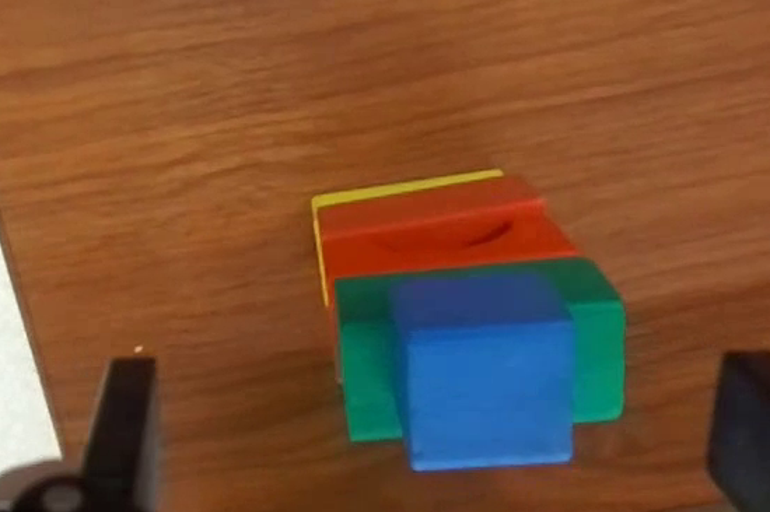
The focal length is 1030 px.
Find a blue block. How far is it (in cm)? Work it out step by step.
Position in the image: (482, 323)
Edge pixels: (479, 271), (490, 465)
Span in the image = sqrt((490 - 479)**2 + (465 - 271)**2) = 194 px
Actual span ~ 4.0 cm
Depth = focal length * actual span / span in the image = 1030 * 4.0 / 194 = 21.2 cm
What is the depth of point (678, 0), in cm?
31.3
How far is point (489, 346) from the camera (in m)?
0.194
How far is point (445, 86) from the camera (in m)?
0.323
